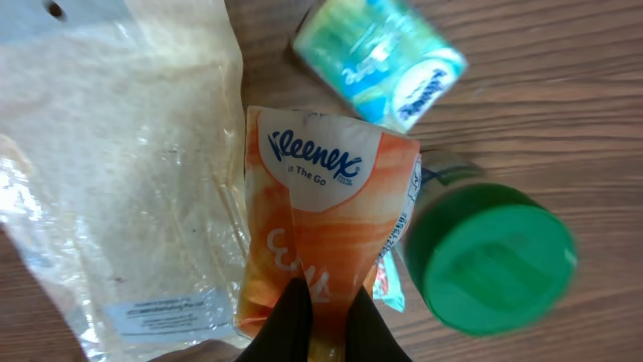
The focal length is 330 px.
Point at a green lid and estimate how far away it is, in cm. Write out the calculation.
Pixel: (489, 254)
Opposite edges: (421, 292), (561, 222)
Size in the image = √((561 - 421)² + (292 - 222)²) = 157 px
Actual size ≈ 6.2 cm
Distance = focal length × actual size / size in the image = 330 × 6.2 / 157 = 13.0 cm
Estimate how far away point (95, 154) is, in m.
0.161
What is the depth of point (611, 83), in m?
0.197
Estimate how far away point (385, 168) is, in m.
0.087
